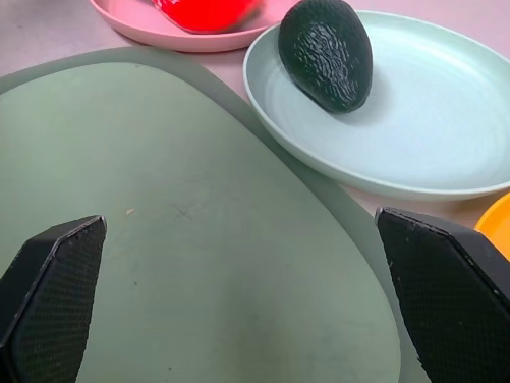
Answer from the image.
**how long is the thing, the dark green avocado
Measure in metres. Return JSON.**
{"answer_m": 0.083}

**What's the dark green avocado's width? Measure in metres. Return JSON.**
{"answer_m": 0.056}

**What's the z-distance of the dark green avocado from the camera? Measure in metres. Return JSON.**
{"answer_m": 0.257}

